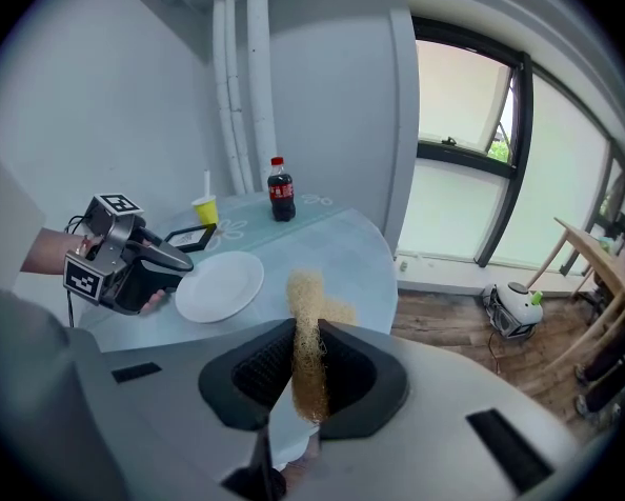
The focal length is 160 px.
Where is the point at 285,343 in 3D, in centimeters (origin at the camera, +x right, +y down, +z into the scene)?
(-1.6, 5.8, 9.0)

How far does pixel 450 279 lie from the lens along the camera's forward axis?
0.97m

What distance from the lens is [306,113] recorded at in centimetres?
60.5

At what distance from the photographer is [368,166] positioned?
2.263ft

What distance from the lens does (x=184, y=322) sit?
179 millimetres

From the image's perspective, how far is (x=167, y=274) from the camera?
0.650ft

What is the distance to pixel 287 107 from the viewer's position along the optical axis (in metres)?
0.60

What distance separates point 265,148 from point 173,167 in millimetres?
505

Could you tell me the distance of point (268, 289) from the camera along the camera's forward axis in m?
0.23

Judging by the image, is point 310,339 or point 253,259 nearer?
point 310,339

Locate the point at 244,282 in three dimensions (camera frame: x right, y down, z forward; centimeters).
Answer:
(-10.7, 5.2, 23.6)

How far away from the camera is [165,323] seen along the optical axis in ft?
0.57

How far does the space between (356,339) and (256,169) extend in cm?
75.5

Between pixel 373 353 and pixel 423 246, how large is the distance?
1.41 metres

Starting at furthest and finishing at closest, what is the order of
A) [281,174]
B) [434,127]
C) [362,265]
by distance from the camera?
[434,127], [281,174], [362,265]

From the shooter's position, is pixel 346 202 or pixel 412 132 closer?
pixel 412 132

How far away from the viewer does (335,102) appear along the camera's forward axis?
0.55 metres

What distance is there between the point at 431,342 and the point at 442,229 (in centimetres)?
80.9

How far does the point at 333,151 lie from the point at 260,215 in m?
0.52

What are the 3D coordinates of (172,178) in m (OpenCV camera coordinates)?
(-0.698, -0.353, 0.581)

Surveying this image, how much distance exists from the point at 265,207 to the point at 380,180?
0.57 m

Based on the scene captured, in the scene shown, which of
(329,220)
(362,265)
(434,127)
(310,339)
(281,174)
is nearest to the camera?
(310,339)

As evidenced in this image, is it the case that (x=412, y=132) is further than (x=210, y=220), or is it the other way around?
(x=412, y=132)
